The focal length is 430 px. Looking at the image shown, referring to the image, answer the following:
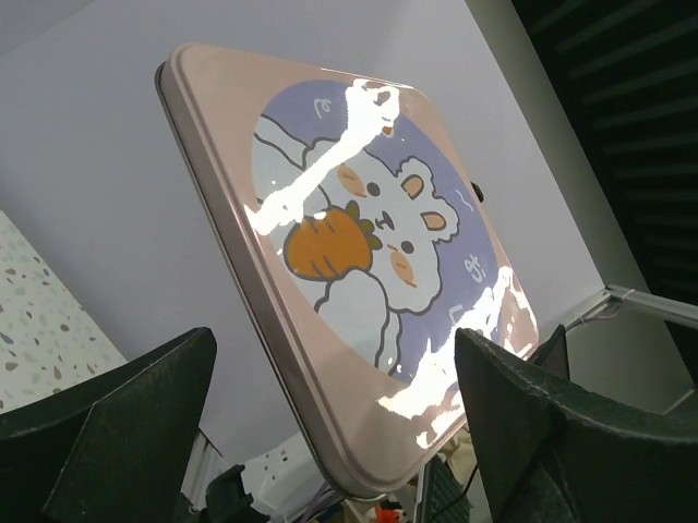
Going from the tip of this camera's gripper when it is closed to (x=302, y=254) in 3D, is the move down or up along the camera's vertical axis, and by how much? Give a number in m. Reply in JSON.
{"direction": "up", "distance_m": 0.028}

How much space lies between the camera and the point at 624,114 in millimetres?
2146

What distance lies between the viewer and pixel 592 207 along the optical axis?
8.246 feet

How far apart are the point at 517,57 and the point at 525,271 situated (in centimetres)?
186.6

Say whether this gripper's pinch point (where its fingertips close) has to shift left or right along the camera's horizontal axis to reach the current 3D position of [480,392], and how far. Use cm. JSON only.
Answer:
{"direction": "right", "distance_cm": 4.2}

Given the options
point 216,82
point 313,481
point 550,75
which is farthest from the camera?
point 550,75

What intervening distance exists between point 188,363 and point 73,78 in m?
0.846

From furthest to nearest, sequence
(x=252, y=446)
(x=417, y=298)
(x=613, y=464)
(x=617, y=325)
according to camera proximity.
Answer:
1. (x=617, y=325)
2. (x=252, y=446)
3. (x=417, y=298)
4. (x=613, y=464)

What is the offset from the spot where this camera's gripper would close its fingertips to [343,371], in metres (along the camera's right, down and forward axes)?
(0.004, 0.012, -0.002)

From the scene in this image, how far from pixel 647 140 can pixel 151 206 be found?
2.348 metres

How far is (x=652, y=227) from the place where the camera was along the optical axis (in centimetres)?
243.2

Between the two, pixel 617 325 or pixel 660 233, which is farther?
pixel 617 325

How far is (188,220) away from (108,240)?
150 millimetres

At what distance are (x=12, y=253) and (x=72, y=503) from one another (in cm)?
79.6

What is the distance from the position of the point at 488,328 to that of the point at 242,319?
71.7cm

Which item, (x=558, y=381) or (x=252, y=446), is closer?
(x=558, y=381)

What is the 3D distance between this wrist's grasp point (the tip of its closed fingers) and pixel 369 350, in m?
0.018

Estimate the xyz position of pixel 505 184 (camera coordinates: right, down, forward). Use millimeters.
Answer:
(308, -166, 875)

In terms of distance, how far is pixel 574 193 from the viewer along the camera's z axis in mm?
2475

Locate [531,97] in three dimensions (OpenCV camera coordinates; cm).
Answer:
(97.4, -93.0, 234.0)

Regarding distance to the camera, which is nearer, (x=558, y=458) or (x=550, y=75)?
(x=558, y=458)

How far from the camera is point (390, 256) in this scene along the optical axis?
18.7 cm

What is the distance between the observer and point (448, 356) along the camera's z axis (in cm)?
18.5

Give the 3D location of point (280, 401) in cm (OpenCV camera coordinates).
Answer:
(-16.0, 29.1, 90.3)

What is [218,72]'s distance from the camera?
0.536 feet

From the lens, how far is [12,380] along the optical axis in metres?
0.530

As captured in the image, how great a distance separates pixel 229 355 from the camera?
86.7cm
